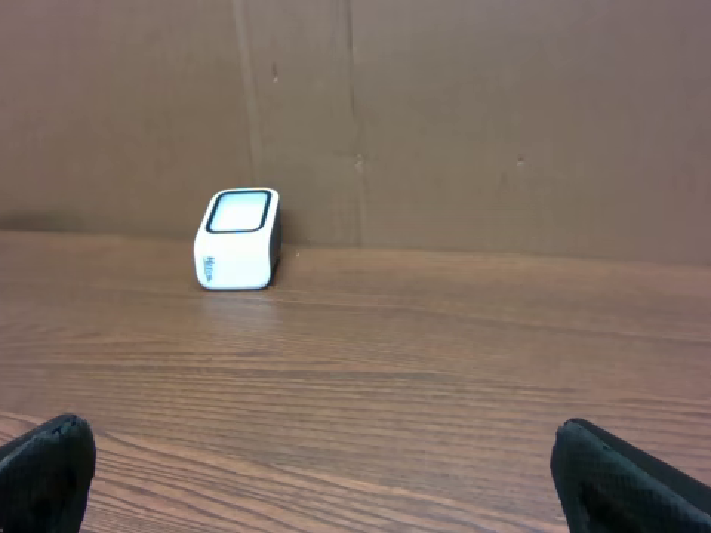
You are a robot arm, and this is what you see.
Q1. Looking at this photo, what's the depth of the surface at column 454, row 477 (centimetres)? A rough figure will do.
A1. 32 cm.

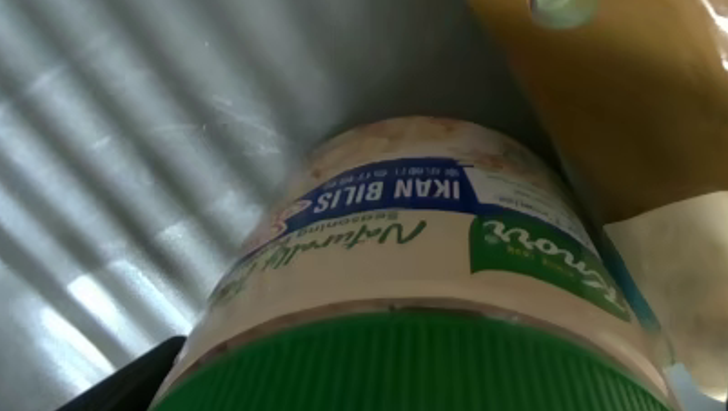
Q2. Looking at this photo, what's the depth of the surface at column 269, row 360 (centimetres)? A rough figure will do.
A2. 6 cm.

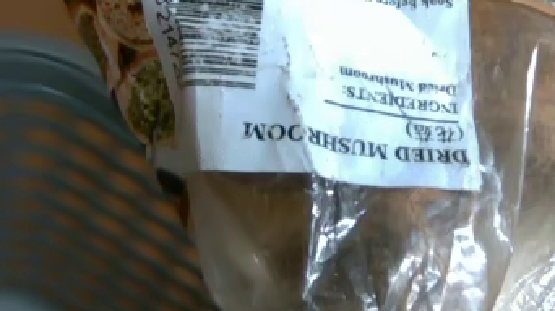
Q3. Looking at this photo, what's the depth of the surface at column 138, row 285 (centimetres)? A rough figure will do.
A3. 44 cm.

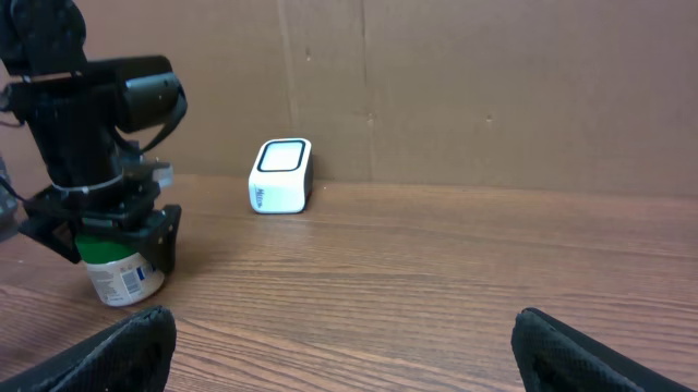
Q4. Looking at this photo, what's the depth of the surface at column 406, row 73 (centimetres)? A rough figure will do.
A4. 57 cm.

